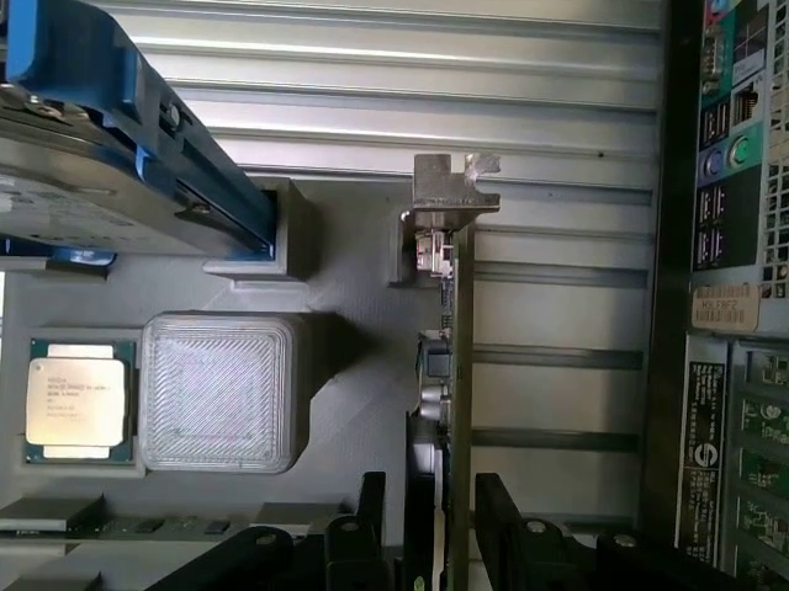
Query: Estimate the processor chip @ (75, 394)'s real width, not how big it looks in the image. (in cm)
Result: about 4.1 cm
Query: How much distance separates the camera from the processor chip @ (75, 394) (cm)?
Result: about 20.6 cm
